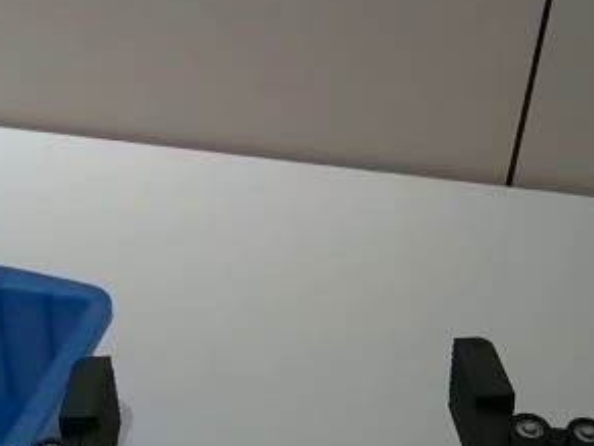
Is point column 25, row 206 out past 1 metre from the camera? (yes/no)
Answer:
No.
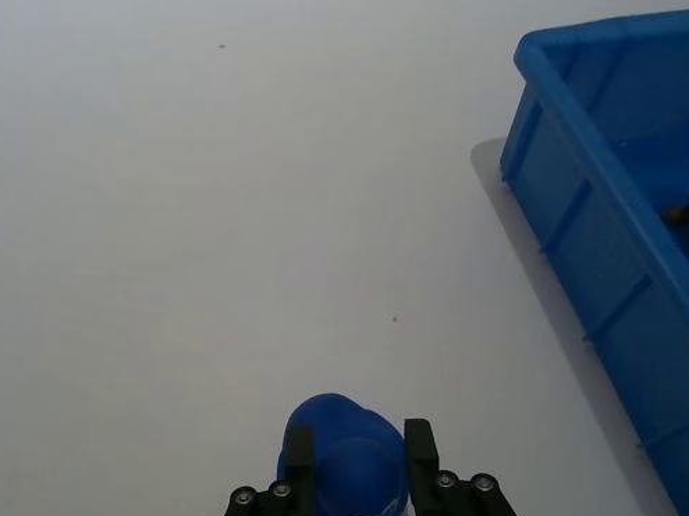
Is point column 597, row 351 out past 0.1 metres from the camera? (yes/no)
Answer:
Yes.
